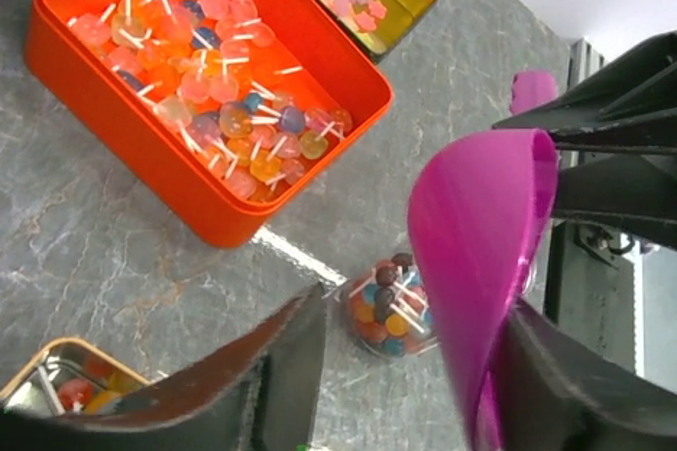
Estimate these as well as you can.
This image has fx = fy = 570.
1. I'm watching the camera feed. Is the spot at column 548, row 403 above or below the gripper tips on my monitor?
below
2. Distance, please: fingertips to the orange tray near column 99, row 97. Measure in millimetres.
272
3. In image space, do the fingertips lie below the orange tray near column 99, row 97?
yes
